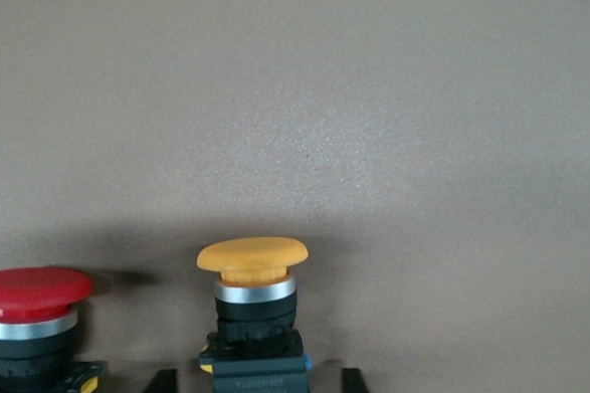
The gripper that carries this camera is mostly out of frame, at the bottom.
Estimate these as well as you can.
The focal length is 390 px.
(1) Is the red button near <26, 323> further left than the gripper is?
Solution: Yes
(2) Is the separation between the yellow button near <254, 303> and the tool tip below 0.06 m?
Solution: Yes
